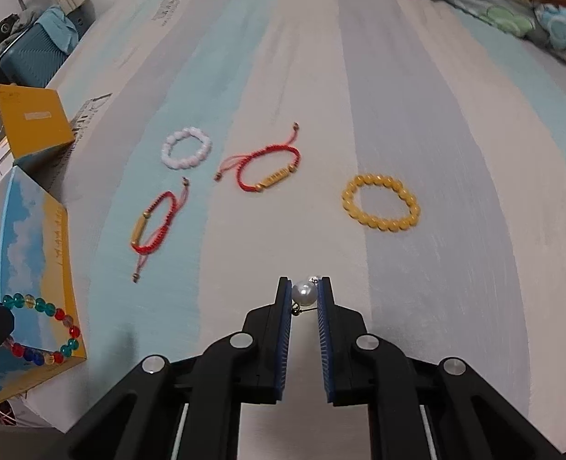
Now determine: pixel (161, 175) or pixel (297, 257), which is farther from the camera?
Pixel (161, 175) is further away.
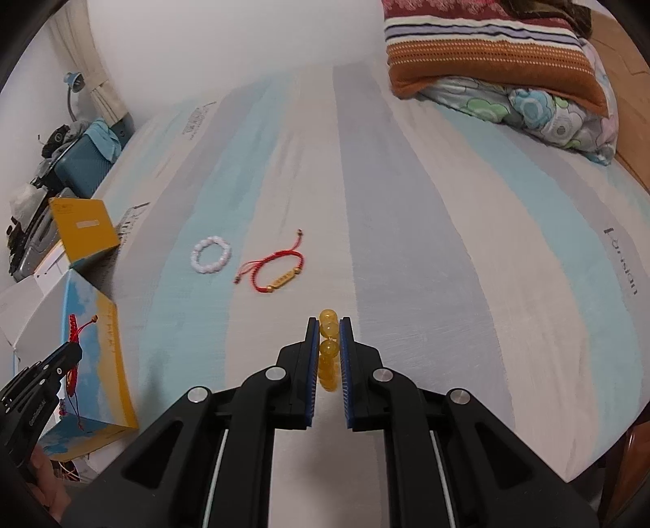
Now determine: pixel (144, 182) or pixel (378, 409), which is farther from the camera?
Pixel (144, 182) is further away.
